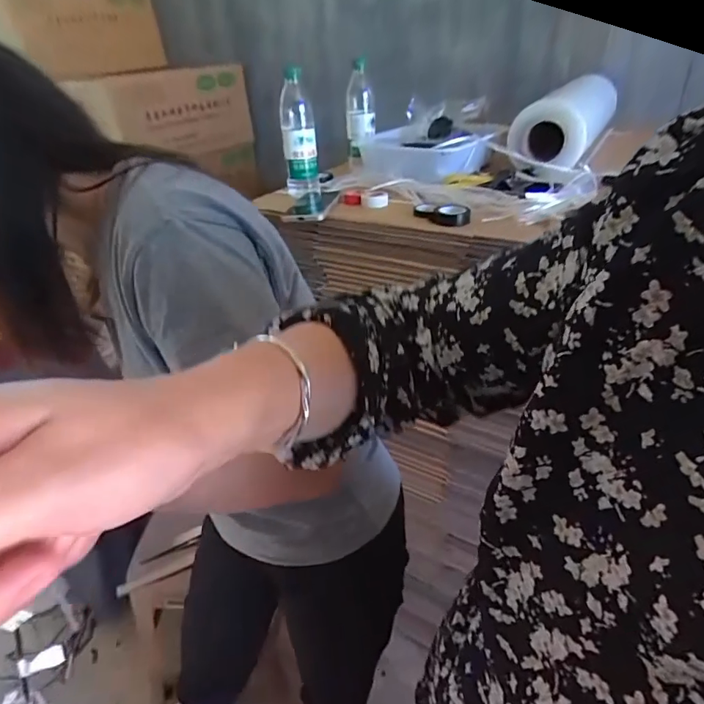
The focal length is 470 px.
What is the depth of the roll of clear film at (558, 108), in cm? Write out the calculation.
Edge pixels: (600, 74), (531, 158)
Physical size ≈ 22.7 cm
Size in pixels = √((600 - 531)² + (158 - 74)²) = 109 px
Depth = focal length × physical size / size in pixels = 470 × 22.7 / 109 = 97.9 cm
